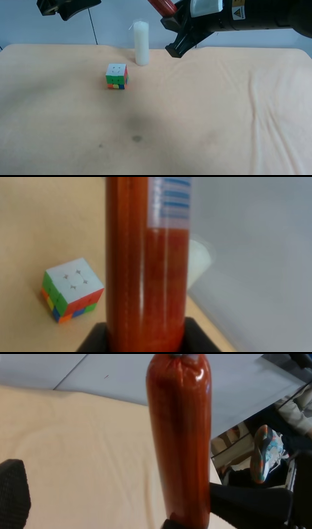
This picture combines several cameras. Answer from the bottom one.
The gripper should point straight at the stick at <180, 433>. How far must it move in each in-plane direction? Roughly is fine. right 0.01 m, then up 0.00 m
depth of the stick at <180, 433>
Roughly is fine. 0.14 m
